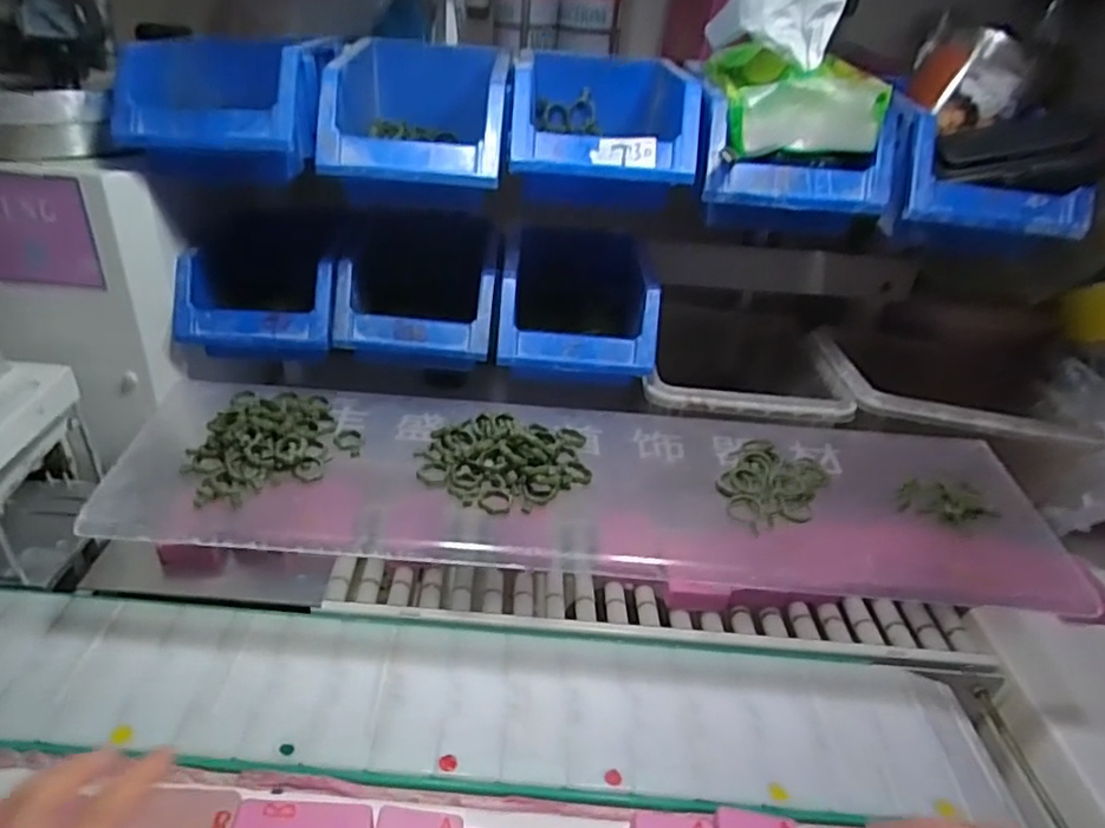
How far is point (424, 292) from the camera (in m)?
0.57
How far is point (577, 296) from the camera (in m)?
0.57
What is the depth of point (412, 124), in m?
0.49
